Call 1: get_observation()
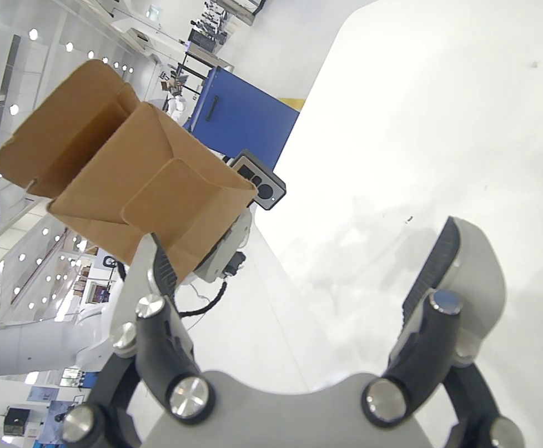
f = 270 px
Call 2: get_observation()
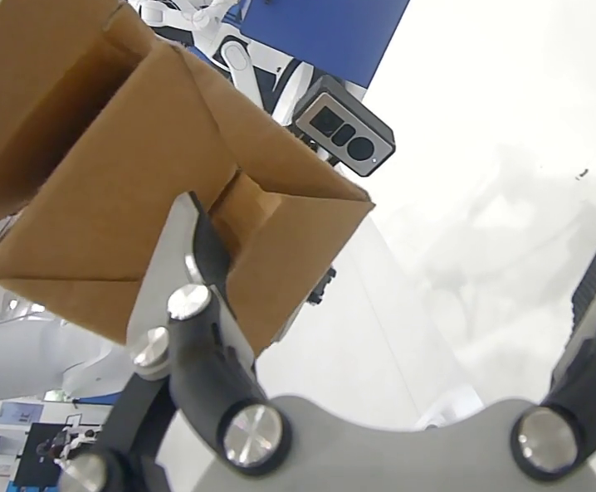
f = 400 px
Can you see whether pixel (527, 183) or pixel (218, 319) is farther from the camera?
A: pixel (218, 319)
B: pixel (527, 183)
B: pixel (527, 183)
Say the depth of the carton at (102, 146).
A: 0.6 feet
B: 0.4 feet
B: 0.4 feet
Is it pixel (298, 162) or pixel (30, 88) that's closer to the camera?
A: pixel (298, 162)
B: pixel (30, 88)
B: pixel (30, 88)
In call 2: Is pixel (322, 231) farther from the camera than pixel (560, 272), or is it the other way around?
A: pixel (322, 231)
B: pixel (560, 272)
B: pixel (560, 272)
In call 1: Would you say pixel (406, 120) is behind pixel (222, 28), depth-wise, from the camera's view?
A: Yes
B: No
B: No
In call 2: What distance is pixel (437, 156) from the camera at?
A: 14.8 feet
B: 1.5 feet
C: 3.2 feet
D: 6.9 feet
B: 1.5 feet
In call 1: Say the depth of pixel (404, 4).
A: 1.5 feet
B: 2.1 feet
A: 1.5 feet
